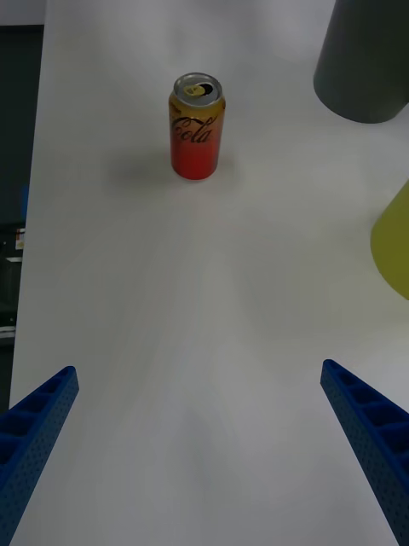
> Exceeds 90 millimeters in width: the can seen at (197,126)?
No.
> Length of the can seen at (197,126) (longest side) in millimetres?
The longest side of the can seen at (197,126) is approximately 127 millimeters.
